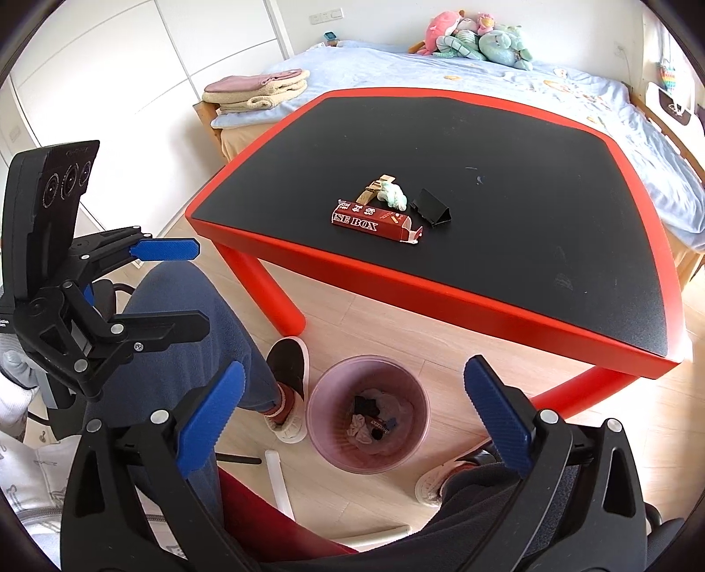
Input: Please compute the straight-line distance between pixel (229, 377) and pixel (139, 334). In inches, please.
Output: 2.1 in.
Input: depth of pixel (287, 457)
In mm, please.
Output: 560 mm.
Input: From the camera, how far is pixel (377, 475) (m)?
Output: 0.504 m.
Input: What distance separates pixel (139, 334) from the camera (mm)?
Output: 96 mm.
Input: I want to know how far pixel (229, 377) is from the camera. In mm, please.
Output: 94 mm.
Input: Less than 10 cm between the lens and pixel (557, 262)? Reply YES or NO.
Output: NO.
